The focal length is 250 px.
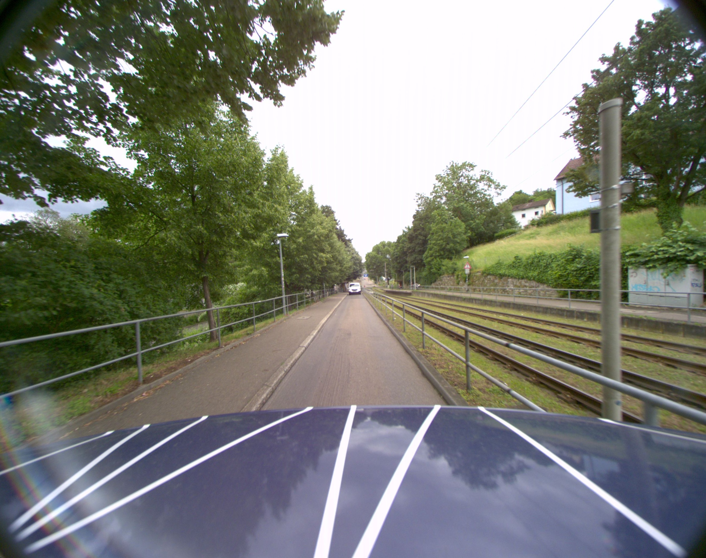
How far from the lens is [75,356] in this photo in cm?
403

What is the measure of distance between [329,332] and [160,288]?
5.02m

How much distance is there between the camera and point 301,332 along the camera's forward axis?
8359 mm

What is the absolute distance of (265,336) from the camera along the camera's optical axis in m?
7.79

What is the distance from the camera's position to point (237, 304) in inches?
622

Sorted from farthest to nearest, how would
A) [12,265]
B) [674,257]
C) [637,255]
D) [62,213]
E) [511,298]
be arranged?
[62,213]
[511,298]
[637,255]
[674,257]
[12,265]

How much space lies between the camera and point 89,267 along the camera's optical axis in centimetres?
459

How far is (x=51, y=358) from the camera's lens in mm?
4008

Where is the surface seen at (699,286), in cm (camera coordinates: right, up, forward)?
(1247, -16, 896)

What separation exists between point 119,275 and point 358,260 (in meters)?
55.7

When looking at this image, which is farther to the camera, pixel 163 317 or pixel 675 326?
pixel 675 326

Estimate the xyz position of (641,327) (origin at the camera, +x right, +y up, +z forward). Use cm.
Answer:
(945, -150, 817)

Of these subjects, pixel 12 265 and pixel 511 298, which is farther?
pixel 511 298

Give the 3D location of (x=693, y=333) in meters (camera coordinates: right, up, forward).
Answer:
(9.46, -1.43, 6.92)

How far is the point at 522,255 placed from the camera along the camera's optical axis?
19288mm

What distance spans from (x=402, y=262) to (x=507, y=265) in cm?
4774

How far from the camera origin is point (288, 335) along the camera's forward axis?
312 inches

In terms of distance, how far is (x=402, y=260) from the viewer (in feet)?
199

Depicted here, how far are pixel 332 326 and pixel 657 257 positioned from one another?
1329 cm

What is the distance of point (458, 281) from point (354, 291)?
1391 cm

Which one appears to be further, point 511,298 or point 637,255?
point 511,298

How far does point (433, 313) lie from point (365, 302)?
5222 millimetres

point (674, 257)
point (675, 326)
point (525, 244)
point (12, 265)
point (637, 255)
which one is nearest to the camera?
point (12, 265)
